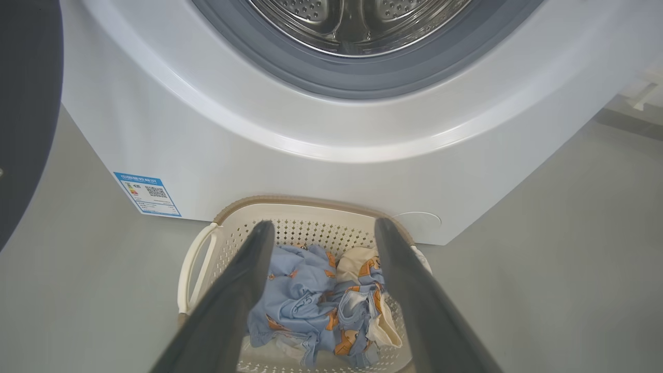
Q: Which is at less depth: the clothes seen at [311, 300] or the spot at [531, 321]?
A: The clothes seen at [311, 300] is closer.
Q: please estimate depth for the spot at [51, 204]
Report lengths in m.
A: Maybe 0.435m.
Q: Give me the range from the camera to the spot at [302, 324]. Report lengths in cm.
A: Depth: 31.4cm.
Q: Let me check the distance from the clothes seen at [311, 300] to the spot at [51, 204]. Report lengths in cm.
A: Approximately 49.5cm.
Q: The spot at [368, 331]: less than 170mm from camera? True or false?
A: false
